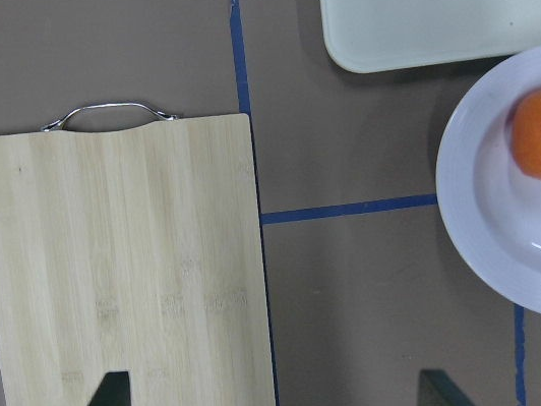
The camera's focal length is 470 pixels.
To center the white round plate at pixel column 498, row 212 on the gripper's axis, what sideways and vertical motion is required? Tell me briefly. Go 0.225 m right and 0.029 m up.
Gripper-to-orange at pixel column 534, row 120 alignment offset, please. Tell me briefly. Jog 0.227 m right and 0.108 m up.
